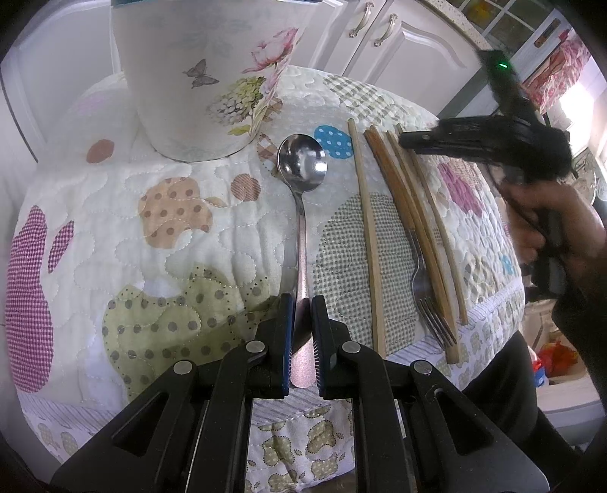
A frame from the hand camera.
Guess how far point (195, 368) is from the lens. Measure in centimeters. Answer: I'd estimate 6.5 centimeters.
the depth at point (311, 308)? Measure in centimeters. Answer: Maybe 11.5 centimeters.
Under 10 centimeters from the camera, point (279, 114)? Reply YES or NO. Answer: NO.
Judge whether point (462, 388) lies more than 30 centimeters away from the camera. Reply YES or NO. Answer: NO.
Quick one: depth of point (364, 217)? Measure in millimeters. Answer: It's 165 millimeters away.
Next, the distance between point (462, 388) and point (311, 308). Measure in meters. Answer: About 0.163 meters, straight-line.
